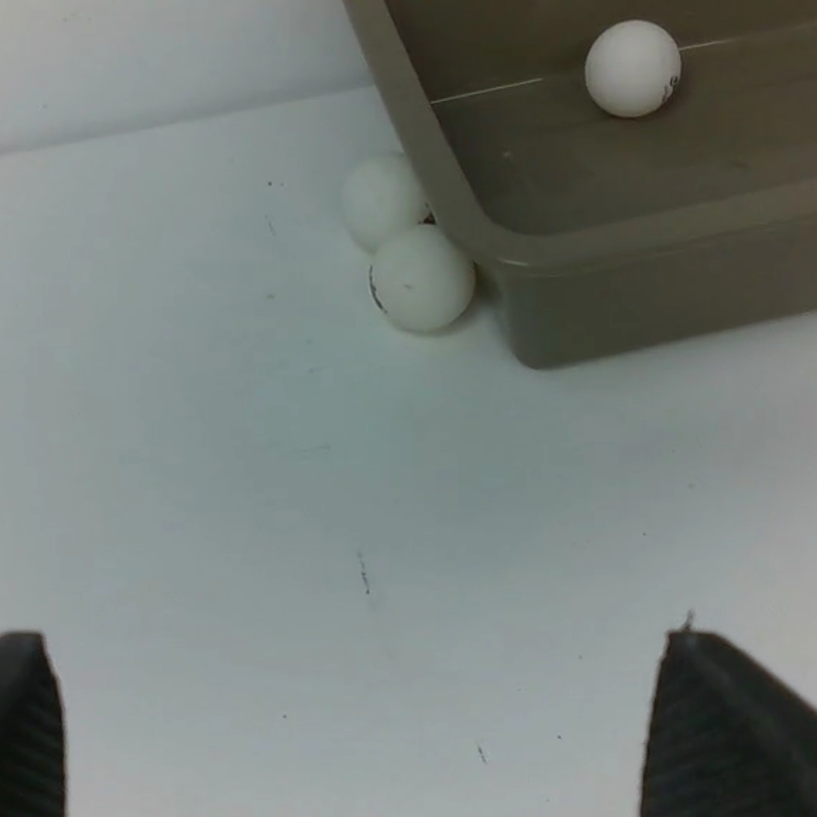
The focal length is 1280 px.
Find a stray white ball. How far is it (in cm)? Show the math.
Location: (635, 56)
Edge pixels: (600, 35), (665, 101)
Apparent span = sqrt((665 - 600)^2 + (101 - 35)^2) = 93 px
True span: about 3.8 cm
Depth = focal length * true span / apparent span = 1280 * 3.8 / 93 = 52.3 cm
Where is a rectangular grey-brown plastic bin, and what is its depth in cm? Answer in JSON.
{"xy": [755, 205], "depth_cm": 39.4}
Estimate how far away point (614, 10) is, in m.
0.564
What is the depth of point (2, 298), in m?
0.512
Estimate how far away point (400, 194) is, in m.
0.485
